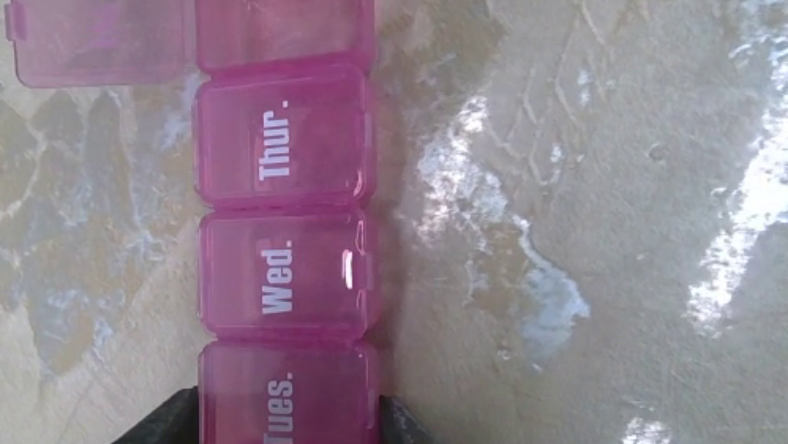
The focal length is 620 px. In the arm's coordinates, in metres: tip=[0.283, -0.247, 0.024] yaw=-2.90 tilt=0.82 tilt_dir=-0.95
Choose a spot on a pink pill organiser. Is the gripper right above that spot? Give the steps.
Pink pill organiser: at (285, 406)
Going straight down, the gripper lands at: (290, 406)
Gap right in the image: about 0.005 m
Gap up in the image: about 0.005 m
Image right, in the arm's axes = (cos(yaw), sin(yaw)) = (cos(-2.90), sin(-2.90)) = (-0.971, -0.239)
Image up, in the arm's axes = (-sin(yaw), cos(yaw)) = (0.239, -0.971)
Move = gap right * image right + gap up * image up = 0.005 * (-0.971, -0.239) + 0.005 * (0.239, -0.971) = (-0.004, -0.006) m
New position = tip + move = (0.283, -0.247) + (-0.004, -0.006) = (0.279, -0.253) m
Length of the move = sqrt((-0.004)^2 + (-0.006)^2) = 0.007 m
Lined up (within 0.02 m)? 0.007 < 0.02, so yes
